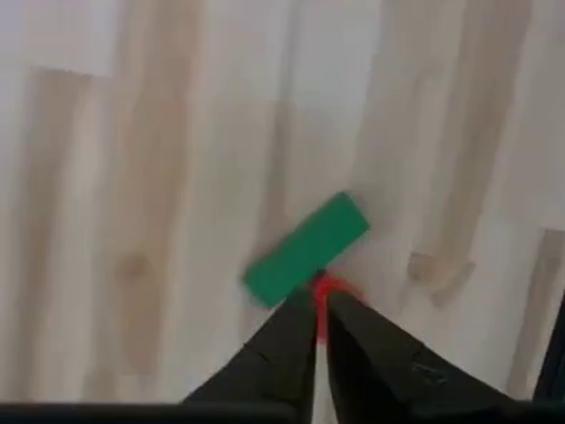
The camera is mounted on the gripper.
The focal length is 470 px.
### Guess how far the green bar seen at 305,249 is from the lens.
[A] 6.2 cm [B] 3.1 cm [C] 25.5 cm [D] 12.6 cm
C

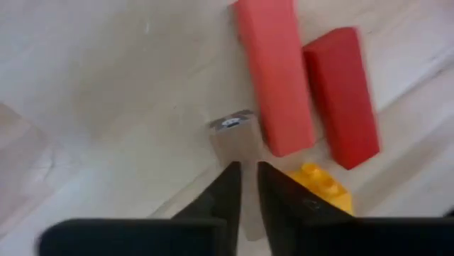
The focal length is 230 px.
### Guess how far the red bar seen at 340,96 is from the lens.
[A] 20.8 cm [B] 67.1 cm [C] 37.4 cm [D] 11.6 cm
D

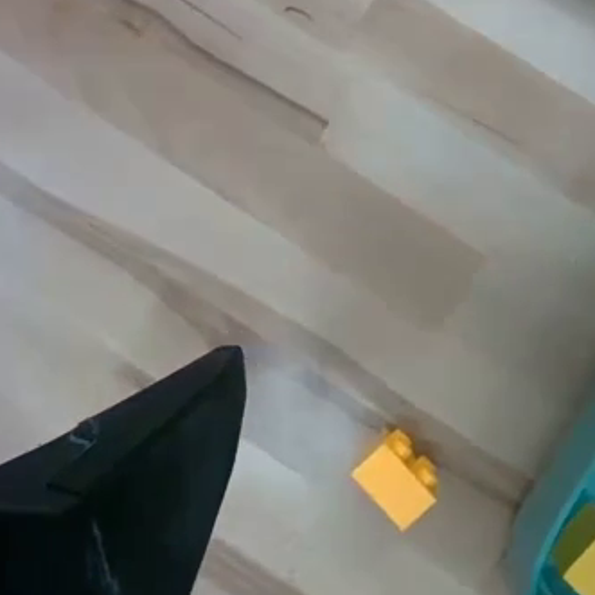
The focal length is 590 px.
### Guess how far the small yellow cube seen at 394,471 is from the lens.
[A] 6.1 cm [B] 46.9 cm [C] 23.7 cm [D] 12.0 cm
C

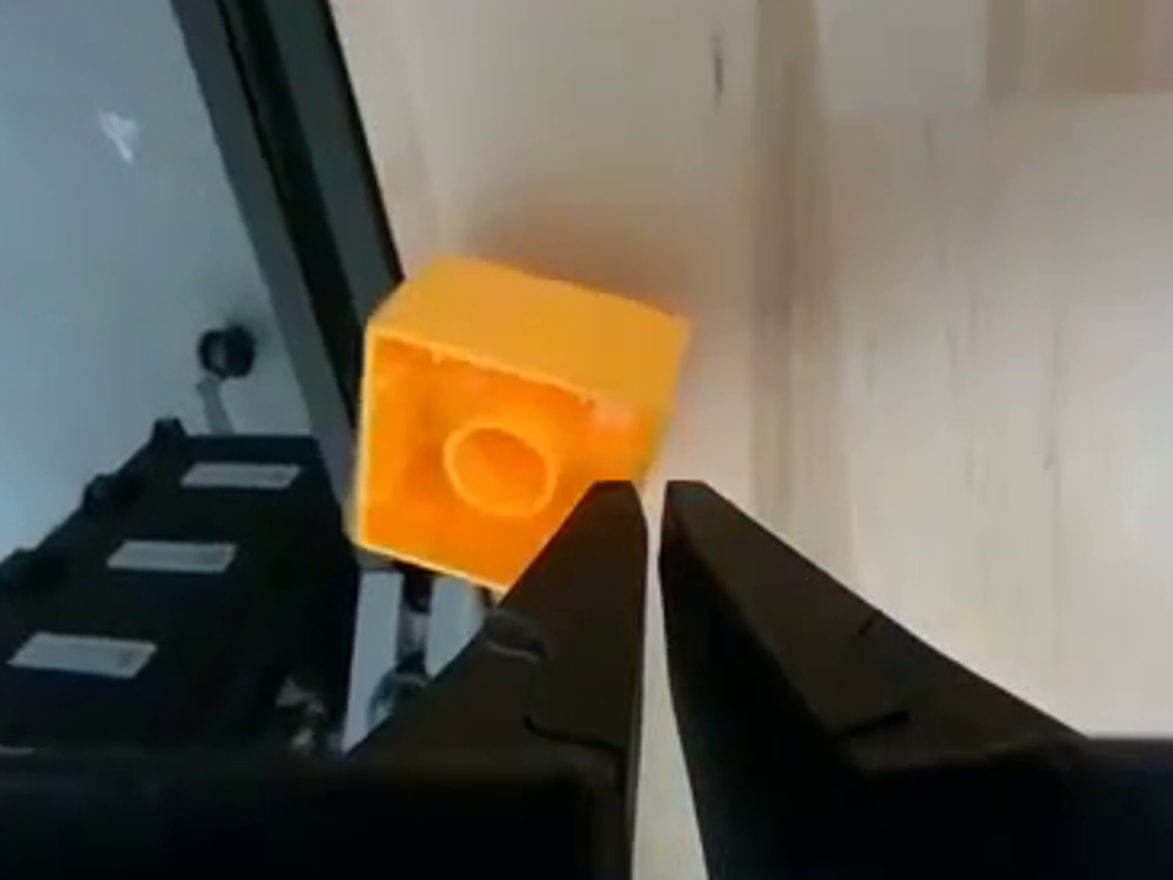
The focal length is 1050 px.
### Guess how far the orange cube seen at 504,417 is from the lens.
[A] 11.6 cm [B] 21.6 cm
A

